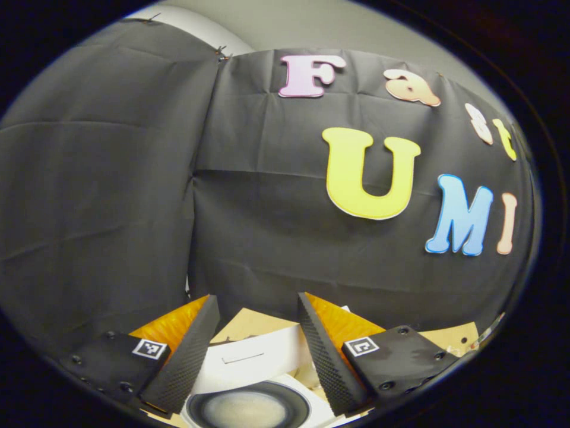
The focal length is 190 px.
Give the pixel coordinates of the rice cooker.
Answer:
(247, 410)

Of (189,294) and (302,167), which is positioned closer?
(302,167)

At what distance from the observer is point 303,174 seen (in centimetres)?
65.2

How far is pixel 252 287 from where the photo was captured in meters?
0.740

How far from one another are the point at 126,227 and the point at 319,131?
0.797 m

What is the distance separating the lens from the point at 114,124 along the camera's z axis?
36.5 cm

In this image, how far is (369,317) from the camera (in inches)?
24.85

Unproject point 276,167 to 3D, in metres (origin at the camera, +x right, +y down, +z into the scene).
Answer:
(-0.028, -0.190, 0.671)

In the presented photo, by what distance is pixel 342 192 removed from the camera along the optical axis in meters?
0.623

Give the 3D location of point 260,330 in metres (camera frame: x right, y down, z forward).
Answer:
(-0.072, 0.490, 0.578)

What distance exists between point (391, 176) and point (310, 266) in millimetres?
467

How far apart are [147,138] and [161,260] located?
21.69 inches

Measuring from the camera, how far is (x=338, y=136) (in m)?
0.607

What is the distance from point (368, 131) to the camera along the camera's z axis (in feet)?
1.918

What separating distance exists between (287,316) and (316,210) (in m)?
0.530

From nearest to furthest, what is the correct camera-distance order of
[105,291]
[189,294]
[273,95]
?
[105,291], [273,95], [189,294]

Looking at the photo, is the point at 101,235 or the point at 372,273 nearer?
the point at 101,235

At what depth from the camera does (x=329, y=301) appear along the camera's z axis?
2.207ft
